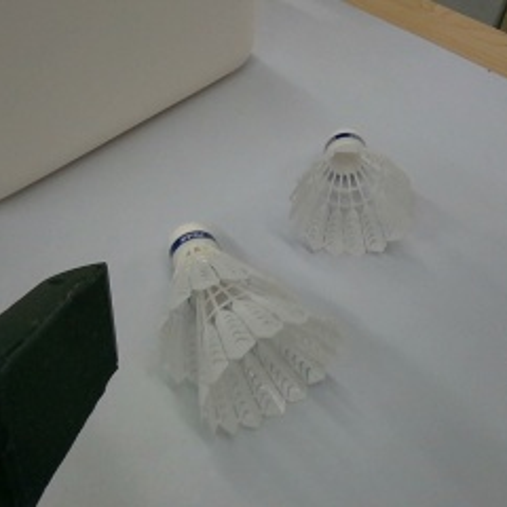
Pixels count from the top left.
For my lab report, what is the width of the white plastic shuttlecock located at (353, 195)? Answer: Roughly 6.1 cm.
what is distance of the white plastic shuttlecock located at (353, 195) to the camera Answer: Roughly 25.6 cm.
